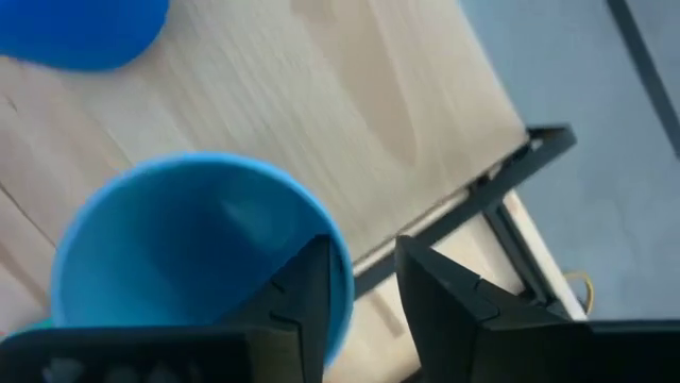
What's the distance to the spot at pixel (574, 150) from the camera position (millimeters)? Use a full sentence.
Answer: The distance between the lens and the spot at pixel (574, 150) is 1316 mm.
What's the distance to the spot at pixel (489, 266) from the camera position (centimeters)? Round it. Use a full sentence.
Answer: Looking through the camera, the spot at pixel (489, 266) is about 39 cm away.
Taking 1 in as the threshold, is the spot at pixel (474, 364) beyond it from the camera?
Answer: yes
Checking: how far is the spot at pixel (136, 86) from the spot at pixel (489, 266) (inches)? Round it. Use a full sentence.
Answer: The distance of the spot at pixel (136, 86) from the spot at pixel (489, 266) is about 15 in.
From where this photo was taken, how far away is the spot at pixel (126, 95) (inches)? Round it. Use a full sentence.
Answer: From the lens, the spot at pixel (126, 95) is about 7 in away.
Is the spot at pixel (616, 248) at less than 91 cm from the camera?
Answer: no
